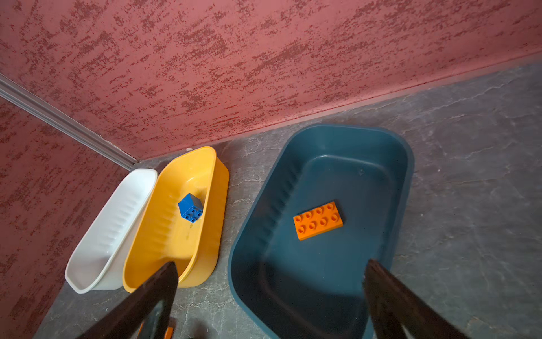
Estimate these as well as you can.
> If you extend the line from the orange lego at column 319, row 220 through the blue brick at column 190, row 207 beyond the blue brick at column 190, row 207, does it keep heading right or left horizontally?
Left
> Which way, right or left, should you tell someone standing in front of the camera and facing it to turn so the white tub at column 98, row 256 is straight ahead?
Right
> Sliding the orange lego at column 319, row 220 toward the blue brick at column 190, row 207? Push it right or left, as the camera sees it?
Left
